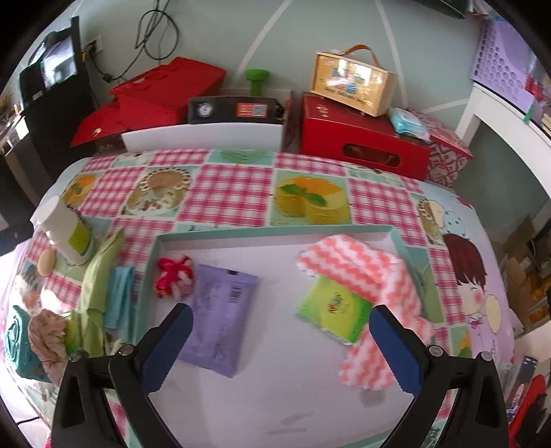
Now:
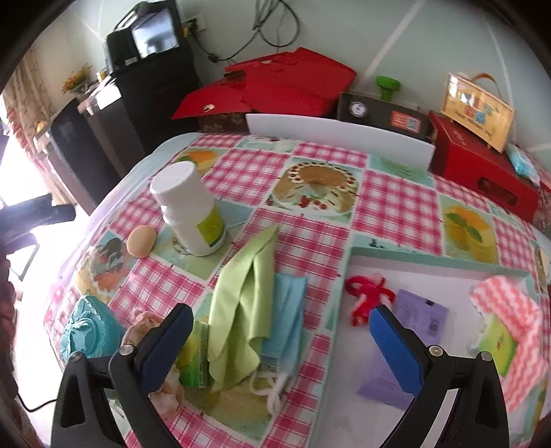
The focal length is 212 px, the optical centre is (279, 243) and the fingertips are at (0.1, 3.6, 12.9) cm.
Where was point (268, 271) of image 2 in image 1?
[105, 266]
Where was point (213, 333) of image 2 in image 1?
[82, 317]
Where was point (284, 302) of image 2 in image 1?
[116, 287]
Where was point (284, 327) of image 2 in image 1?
[116, 304]
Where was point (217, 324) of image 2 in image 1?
[83, 310]
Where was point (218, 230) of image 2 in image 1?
[84, 242]
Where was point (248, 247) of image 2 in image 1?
[100, 251]
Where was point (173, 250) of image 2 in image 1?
[65, 264]
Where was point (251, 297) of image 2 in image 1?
[92, 287]
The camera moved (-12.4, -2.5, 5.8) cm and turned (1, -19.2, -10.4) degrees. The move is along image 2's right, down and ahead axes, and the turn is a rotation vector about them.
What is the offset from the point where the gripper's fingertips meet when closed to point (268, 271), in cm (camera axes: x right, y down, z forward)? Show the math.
In image 1: (105, 266)
Lens distortion: too large to triangulate
Estimated depth ~ 18.4 cm
Right of the camera = (x - centre x) * depth / focal length = (268 - 279) * 18.4 / 212 = -1.0 cm
Down from the camera = (y - centre y) * depth / focal length = (271 - 243) * 18.4 / 212 = 2.4 cm
Offset = (right, down, depth) - fingertips = (-1.0, 2.4, 18.4) - (0.1, 3.6, 12.9) = (-1.1, -1.2, 5.5) cm
Is that point where the fingertips would close? no
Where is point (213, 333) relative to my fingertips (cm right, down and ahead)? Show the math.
In image 1: (82, 317)
Lens distortion: too large to triangulate
Estimated depth ~ 16.7 cm
Right of the camera ~ -5.7 cm
Down from the camera ~ 7.8 cm
Offset = (right, down, depth) - fingertips = (-5.7, 7.8, 16.7) - (0.1, 3.6, 12.9) = (-5.8, 4.2, 3.8) cm
Is that point where the fingertips would close? no
